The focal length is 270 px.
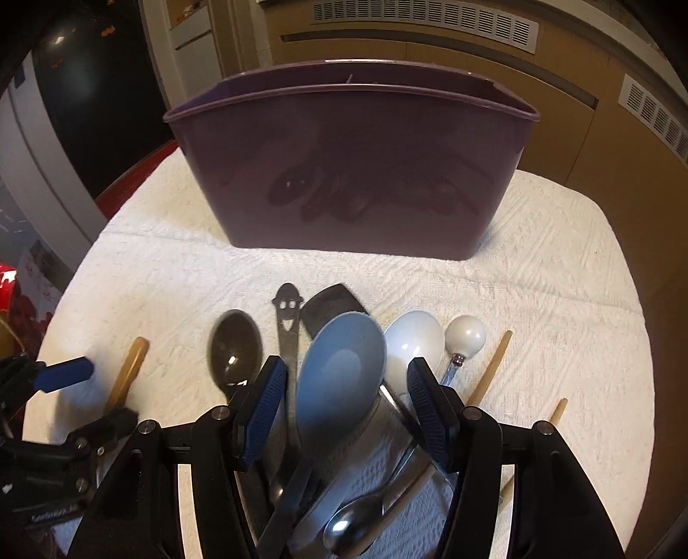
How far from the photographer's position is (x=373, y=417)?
4.53 inches

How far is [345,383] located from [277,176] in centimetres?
10.5

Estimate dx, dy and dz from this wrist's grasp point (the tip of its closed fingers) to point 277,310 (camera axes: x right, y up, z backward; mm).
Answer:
(-40, 26, -19)

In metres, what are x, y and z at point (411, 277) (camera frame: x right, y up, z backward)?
(0.040, 0.009, -0.157)

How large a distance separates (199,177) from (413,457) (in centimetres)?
18.7

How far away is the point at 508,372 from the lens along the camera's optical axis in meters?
0.122

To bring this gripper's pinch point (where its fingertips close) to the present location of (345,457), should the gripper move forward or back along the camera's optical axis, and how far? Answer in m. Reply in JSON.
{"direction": "back", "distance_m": 0.023}

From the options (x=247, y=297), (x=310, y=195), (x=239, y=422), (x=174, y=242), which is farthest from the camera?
(x=174, y=242)

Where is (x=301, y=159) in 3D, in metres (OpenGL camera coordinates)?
(-0.021, 0.062, -0.113)

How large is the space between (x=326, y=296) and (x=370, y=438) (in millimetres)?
81

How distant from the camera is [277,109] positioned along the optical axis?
0.293ft

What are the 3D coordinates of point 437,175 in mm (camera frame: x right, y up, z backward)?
(44, 55, -112)

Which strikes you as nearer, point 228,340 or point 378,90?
point 378,90

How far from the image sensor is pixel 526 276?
15.3cm

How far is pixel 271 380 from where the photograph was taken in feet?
0.323

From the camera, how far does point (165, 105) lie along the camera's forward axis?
1.312 m

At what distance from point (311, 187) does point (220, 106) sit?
63 millimetres

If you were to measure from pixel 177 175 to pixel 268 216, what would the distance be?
0.686 feet

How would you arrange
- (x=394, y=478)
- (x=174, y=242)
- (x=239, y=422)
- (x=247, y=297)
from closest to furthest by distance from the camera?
(x=239, y=422) < (x=394, y=478) < (x=247, y=297) < (x=174, y=242)

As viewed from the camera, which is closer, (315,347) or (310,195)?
(315,347)

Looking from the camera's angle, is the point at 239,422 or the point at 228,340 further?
the point at 228,340

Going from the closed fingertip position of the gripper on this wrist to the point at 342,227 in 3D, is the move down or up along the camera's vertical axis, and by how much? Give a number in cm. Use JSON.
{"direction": "up", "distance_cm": 7.4}

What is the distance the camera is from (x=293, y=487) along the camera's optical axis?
0.095 metres

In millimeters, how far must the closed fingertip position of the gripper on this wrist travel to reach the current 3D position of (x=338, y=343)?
22

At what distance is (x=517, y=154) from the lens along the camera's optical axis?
0.093 metres

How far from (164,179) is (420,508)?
1.281 ft

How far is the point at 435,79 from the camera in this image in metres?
0.120
